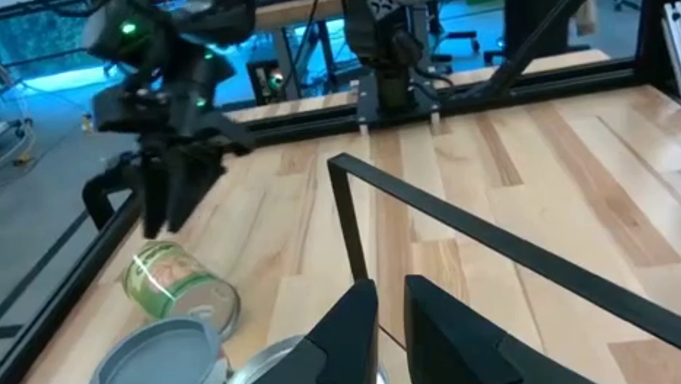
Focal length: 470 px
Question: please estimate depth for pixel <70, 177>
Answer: It's roughly 315.3 centimetres from the lens.

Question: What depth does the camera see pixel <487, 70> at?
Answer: Pixel <487, 70> sits about 81.5 centimetres away.

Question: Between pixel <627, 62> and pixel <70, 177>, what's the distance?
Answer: My estimate is 331.0 centimetres.

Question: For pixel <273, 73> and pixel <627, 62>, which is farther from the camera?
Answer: Pixel <273, 73> sits farther back.

